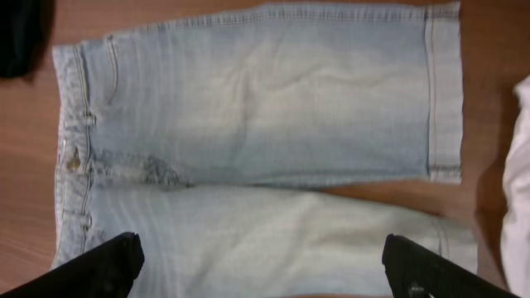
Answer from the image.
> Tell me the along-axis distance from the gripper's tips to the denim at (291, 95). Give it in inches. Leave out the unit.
10.3
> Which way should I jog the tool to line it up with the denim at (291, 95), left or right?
right
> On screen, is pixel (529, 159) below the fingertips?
no
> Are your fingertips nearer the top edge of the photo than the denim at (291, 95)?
no
